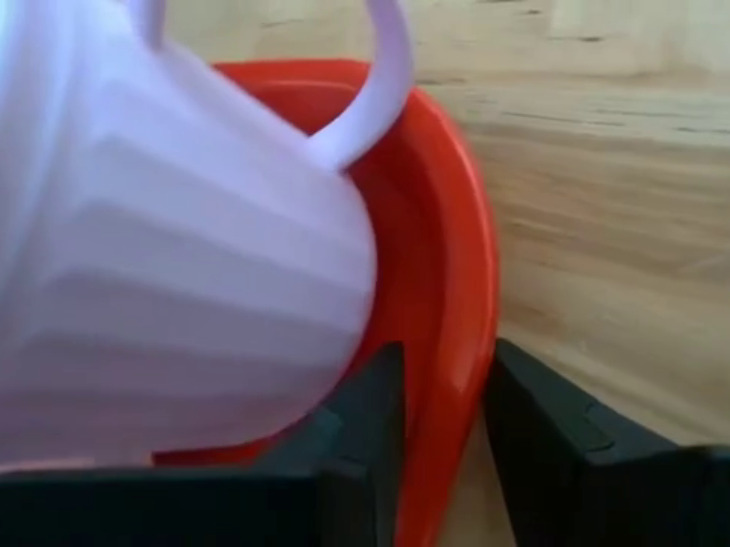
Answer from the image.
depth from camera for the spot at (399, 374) ~8.6 cm
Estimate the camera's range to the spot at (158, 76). ~7.5 cm
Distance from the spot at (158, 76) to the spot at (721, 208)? ~10.3 cm
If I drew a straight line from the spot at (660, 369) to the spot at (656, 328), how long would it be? ~0.8 cm
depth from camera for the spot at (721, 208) ~9.2 cm
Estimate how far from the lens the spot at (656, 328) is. ~9.4 cm
